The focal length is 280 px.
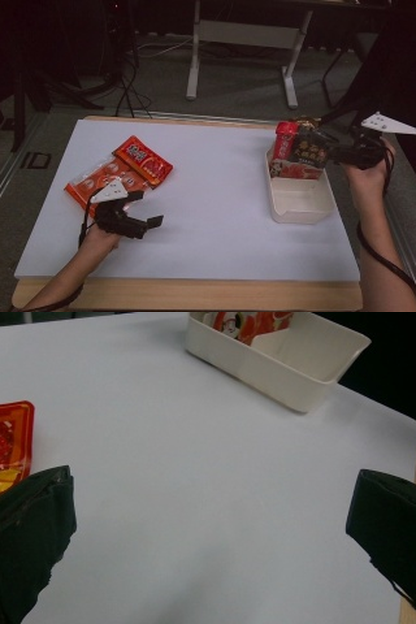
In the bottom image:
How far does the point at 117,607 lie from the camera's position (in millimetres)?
149

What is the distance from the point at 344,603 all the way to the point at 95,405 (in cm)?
26.4

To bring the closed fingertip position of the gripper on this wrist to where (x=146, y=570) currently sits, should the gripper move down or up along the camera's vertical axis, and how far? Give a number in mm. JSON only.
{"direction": "down", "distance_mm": 56}

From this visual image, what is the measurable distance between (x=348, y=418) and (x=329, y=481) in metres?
0.17

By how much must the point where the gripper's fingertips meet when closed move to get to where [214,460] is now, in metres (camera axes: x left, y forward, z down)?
(-0.004, 0.151, -0.013)

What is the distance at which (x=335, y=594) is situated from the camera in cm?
19.9

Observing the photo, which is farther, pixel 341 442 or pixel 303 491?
pixel 341 442

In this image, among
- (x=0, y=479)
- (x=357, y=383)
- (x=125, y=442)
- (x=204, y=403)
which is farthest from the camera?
(x=357, y=383)

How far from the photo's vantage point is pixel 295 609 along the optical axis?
0.18 m

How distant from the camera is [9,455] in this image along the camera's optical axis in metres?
0.18

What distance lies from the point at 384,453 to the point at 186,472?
0.28 m

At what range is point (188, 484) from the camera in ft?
0.76

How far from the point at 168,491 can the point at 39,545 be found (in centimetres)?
15.6

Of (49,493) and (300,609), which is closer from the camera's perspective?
(49,493)

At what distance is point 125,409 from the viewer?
0.28 m

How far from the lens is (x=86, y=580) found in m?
0.15

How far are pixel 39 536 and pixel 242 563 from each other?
6.03 inches

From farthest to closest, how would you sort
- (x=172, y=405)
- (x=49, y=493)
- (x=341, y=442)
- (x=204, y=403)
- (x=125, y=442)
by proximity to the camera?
(x=341, y=442) → (x=204, y=403) → (x=172, y=405) → (x=125, y=442) → (x=49, y=493)

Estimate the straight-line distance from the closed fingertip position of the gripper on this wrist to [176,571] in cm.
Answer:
8.7

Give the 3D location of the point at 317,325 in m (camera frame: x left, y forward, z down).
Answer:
(-0.163, 0.432, -0.212)

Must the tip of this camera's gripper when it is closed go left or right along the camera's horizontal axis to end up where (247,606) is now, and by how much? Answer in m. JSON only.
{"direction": "right", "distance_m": 0.023}

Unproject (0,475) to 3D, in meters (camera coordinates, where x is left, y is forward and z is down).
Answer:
(0.135, 0.171, 0.005)

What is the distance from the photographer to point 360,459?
347 millimetres

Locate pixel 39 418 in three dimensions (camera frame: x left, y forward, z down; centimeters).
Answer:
(14.8, 23.5, -4.4)

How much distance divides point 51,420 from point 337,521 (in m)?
0.27

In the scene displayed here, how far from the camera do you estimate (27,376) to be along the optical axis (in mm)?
273

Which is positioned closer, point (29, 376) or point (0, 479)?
point (0, 479)
